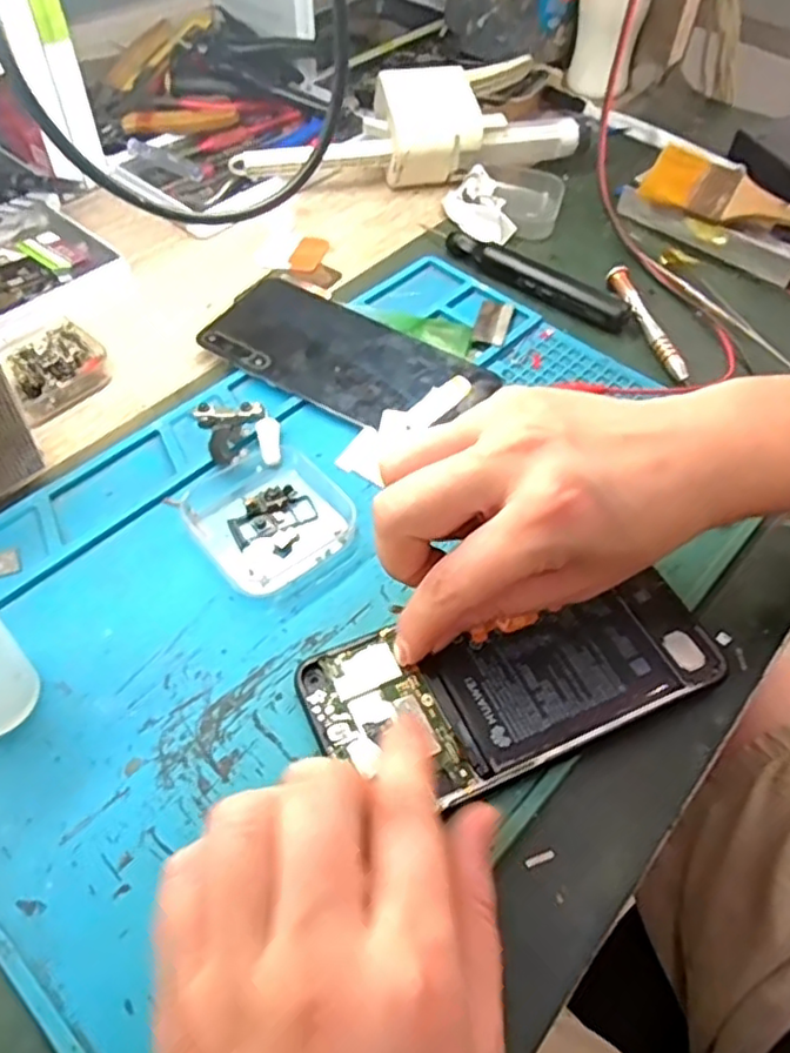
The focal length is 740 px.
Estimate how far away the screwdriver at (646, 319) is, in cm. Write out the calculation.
Edges: (612, 267), (685, 384)
Actual span across the line of sight ≈ 7.9 cm
Span in the image = √((685 - 612)² + (384 - 267)²) = 138 px
Depth = focal length · actual span / span in the image = 740 · 7.9 / 138 = 42.4 cm
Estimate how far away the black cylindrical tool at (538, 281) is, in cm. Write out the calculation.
Edges: (445, 241), (629, 322)
Actual span across the line of sight ≈ 12.2 cm
Span in the image = √((629 - 445)² + (322 - 241)²) = 201 px
Depth = focal length · actual span / span in the image = 740 · 12.2 / 201 = 44.9 cm
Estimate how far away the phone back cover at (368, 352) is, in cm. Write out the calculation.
Edges: (226, 310), (458, 415)
Actual span across the line of sight ≈ 13.7 cm
Span in the image = √((458 - 226)² + (415 - 310)²) = 255 px
Depth = focal length · actual span / span in the image = 740 · 13.7 / 255 = 39.8 cm
